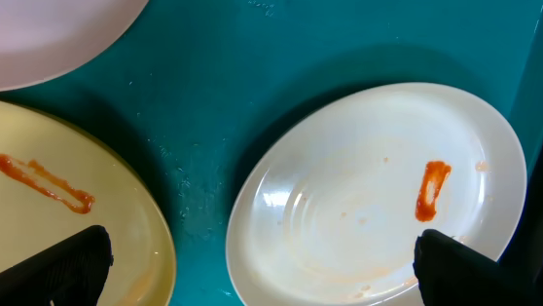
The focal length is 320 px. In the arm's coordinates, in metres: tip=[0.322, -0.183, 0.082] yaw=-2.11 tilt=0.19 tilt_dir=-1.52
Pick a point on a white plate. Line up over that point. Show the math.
White plate: at (325, 229)
Spot straight below the gripper: (237, 139)
Offset right in the picture: about 0.056 m
Offset up in the picture: about -0.064 m
Picture right, in the arm's axes = (cos(yaw), sin(yaw)) = (cos(-2.11), sin(-2.11)) = (-0.513, -0.858)
Picture up, in the arm's axes = (-sin(yaw), cos(yaw)) = (0.858, -0.513)
Move = offset right * picture right + offset up * picture up = 0.056 * (-0.513, -0.858) + (-0.064) * (0.858, -0.513) = (-0.084, -0.015) m
Target = tip + move = (0.322, -0.183) + (-0.084, -0.015) = (0.238, -0.198) m
Distance to move = sqrt((-0.084)^2 + (-0.015)^2) = 0.085 m
Lined up already (within 0.02 m)? 0.085 >= 0.02, so no
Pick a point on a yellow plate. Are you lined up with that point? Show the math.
Yellow plate: at (10, 222)
Spot straight below the gripper: (237, 139)
Offset right in the picture: about -0.125 m
Offset up in the picture: about -0.043 m
Picture right, in the arm's axes = (cos(yaw), sin(yaw)) = (cos(-2.11), sin(-2.11)) = (-0.513, -0.858)
Picture up, in the arm's axes = (-sin(yaw), cos(yaw)) = (0.858, -0.513)
Move = offset right * picture right + offset up * picture up = -0.125 * (-0.513, -0.858) + (-0.043) * (0.858, -0.513) = (0.027, 0.129) m
Target = tip + move = (0.322, -0.183) + (0.027, 0.129) = (0.349, -0.054) m
Distance to move = sqrt(0.027^2 + 0.129^2) = 0.132 m
Lined up (within 0.02 m)? 0.132 >= 0.02, so no
